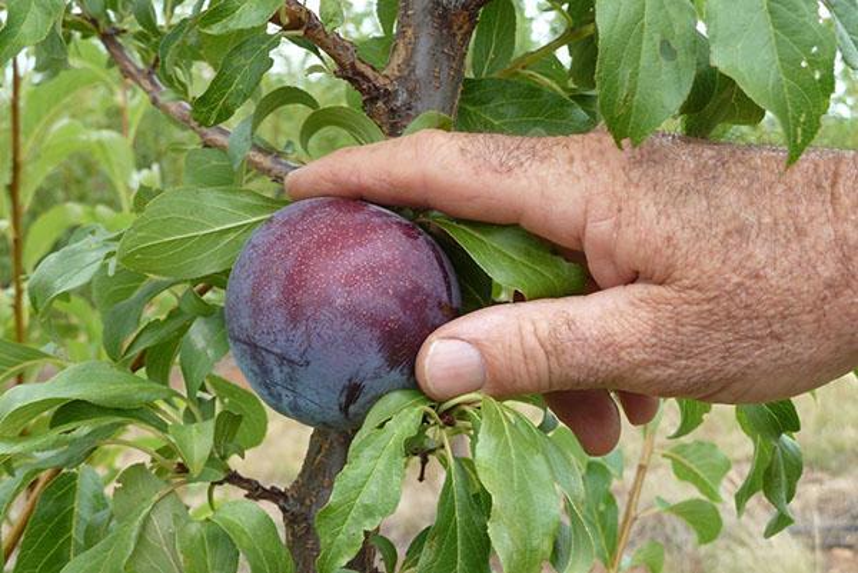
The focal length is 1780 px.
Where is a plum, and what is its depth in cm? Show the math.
Position in the image: (335, 309)
Edges: (258, 392), (412, 223)
Apparent size = sqrt((412 - 258)**2 + (392 - 223)**2) = 229 px
Actual size ~ 6.5 cm
Distance from the camera = focal length * actual size / apparent size = 1780 * 6.5 / 229 = 50.5 cm
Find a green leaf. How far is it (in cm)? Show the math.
Position in the image: (193, 232)
Edges: (119, 256), (280, 202)
Apparent size = sqrt((280 - 119)**2 + (256 - 202)**2) = 170 px
Actual size ~ 5.2 cm
Distance from the camera = focal length * actual size / apparent size = 1780 * 5.2 / 170 = 54.4 cm
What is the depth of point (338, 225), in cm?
51.3
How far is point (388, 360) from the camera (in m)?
0.50
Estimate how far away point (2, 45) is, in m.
0.50
